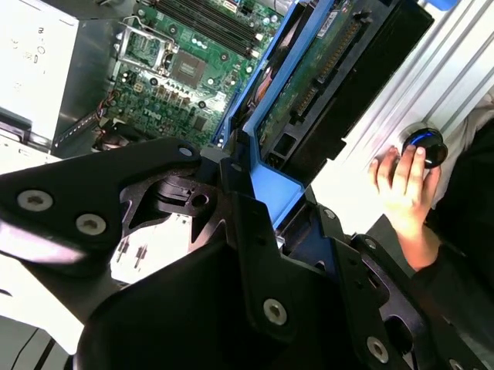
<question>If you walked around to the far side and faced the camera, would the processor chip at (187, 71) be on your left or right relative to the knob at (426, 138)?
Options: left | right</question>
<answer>right</answer>
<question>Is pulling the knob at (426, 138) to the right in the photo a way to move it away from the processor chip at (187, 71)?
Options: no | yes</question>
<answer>yes</answer>
